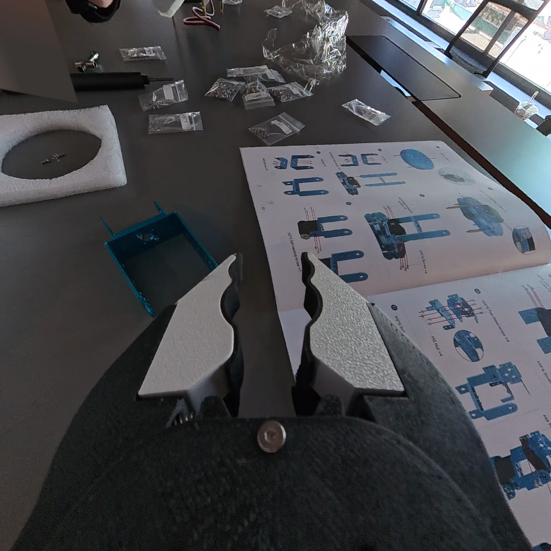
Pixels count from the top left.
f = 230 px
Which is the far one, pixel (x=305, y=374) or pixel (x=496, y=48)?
pixel (x=496, y=48)
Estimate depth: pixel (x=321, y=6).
about 507 mm
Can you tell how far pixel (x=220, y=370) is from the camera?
about 68 mm
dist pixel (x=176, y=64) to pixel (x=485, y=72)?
about 2544 mm
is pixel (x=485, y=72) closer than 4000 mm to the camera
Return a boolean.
true
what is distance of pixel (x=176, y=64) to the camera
about 349 mm
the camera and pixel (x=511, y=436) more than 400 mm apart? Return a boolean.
false
